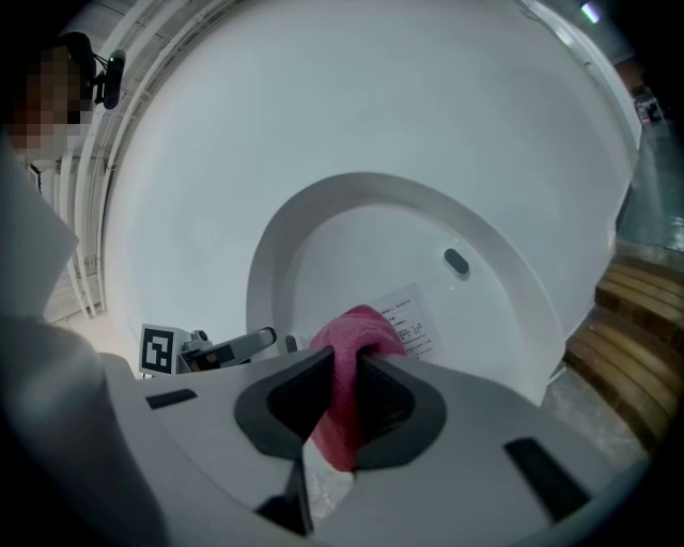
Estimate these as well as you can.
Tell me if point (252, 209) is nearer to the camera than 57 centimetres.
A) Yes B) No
A)
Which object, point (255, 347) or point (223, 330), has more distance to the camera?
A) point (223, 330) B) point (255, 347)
A)
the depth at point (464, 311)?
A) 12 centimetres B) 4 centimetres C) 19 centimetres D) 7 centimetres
C)
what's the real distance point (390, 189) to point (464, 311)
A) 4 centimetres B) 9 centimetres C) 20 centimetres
C)
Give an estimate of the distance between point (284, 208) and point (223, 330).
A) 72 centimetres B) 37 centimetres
B)
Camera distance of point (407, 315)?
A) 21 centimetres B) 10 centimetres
A)
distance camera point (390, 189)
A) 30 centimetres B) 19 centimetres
B)
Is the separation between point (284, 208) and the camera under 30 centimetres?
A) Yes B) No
A)
